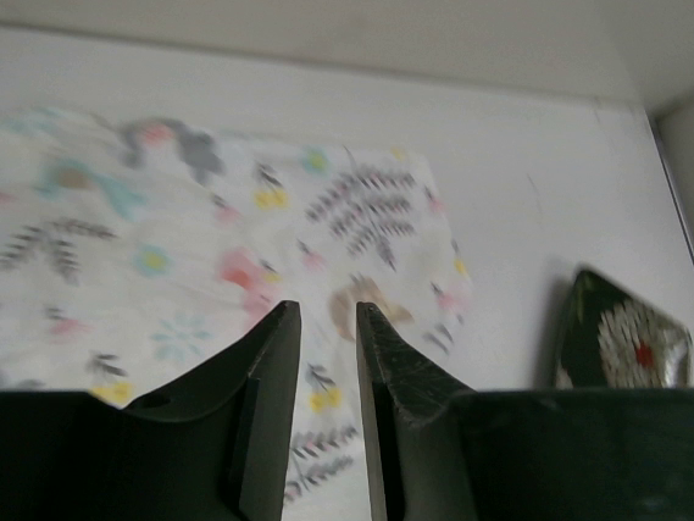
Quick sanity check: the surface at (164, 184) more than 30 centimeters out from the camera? yes
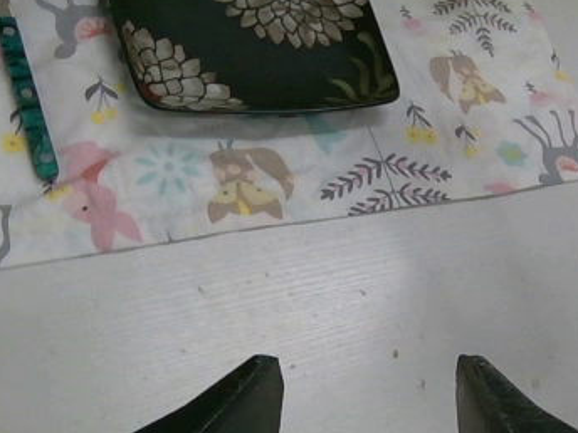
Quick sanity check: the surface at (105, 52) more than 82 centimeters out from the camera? no
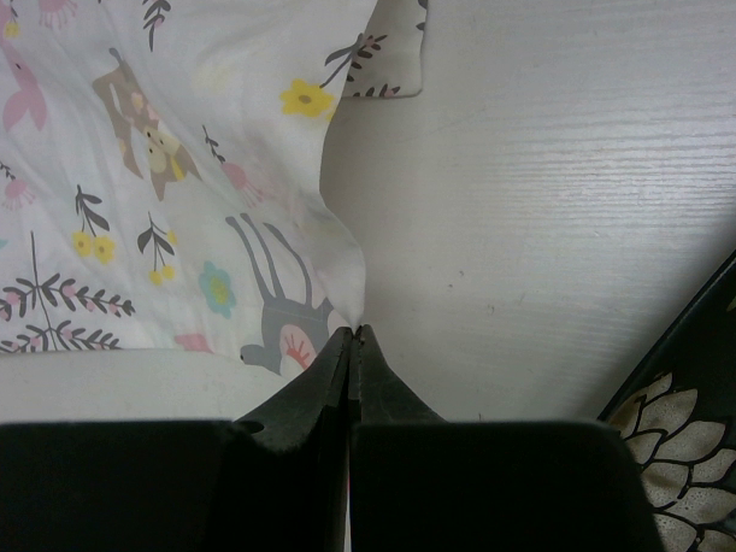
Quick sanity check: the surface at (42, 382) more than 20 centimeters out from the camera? yes
